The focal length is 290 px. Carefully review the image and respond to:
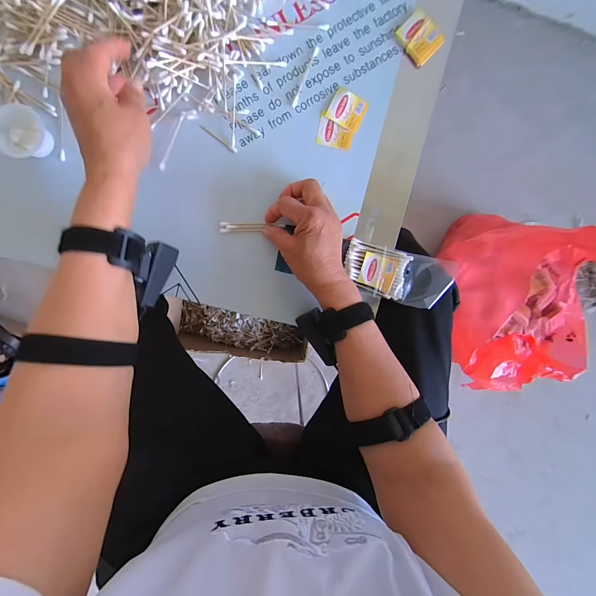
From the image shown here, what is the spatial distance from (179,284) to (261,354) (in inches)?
14.38

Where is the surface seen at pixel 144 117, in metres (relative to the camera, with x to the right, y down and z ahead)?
(-0.139, -0.164, 0.265)

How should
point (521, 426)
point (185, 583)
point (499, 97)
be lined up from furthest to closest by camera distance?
point (521, 426) → point (499, 97) → point (185, 583)

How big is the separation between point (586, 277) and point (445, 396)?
90.9 cm

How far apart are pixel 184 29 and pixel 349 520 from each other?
1.598 feet

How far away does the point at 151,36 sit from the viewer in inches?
12.06

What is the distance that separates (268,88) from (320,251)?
0.215m

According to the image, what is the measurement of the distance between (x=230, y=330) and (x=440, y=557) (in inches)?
24.11

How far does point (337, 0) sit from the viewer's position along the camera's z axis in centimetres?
34.3

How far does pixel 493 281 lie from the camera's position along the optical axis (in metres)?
0.677

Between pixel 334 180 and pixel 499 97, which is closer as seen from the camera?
pixel 334 180

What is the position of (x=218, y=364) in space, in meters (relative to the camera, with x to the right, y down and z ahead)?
(-0.228, 0.192, 0.833)

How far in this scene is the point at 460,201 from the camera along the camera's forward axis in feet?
2.754

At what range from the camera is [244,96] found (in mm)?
349

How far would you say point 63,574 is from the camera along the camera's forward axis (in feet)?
0.515

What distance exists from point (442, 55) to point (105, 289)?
45.9 centimetres

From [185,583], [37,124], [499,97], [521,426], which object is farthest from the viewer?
[521,426]

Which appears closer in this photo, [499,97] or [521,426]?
[499,97]

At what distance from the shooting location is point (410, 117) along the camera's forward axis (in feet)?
1.165

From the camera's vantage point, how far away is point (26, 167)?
42.7cm

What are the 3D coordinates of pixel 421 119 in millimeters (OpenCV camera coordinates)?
(152, -220, 359)

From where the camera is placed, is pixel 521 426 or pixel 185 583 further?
pixel 521 426

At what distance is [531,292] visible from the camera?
0.722m
